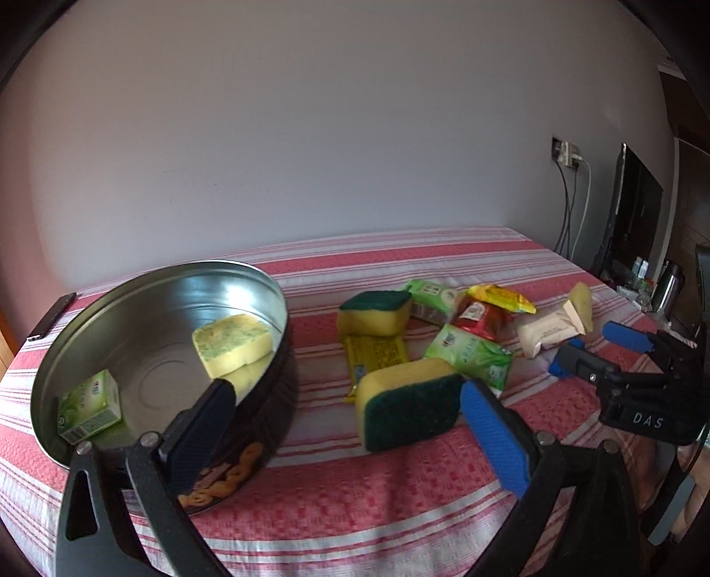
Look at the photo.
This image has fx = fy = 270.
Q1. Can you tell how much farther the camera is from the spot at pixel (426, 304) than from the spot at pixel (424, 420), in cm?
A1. 11.8 cm.

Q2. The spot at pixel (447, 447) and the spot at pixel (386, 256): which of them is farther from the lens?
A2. The spot at pixel (386, 256).

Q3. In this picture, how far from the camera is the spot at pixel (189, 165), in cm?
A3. 38.0 cm.

